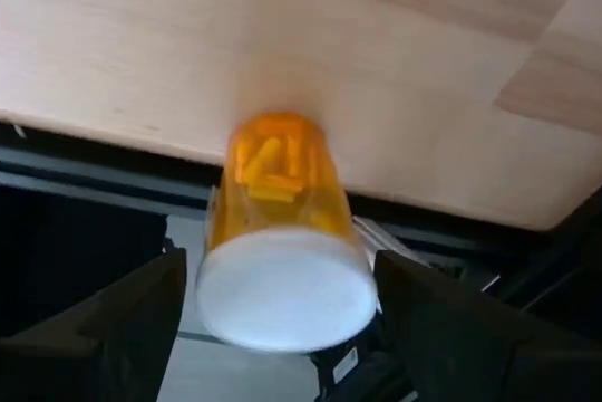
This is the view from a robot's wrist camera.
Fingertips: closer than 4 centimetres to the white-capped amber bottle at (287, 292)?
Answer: yes
